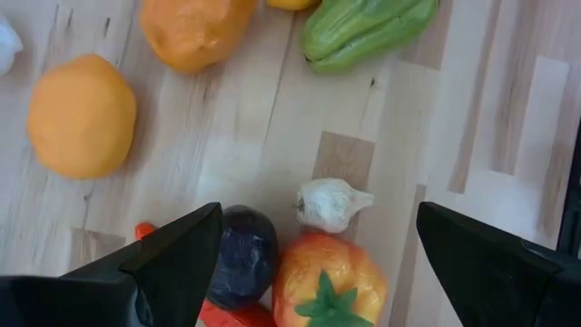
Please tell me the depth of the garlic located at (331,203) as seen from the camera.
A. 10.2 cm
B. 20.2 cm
B

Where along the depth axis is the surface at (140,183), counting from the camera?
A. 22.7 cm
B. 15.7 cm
A

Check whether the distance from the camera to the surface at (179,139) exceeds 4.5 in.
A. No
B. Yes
B

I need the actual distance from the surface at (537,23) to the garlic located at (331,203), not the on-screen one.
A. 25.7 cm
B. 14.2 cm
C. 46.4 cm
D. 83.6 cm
A

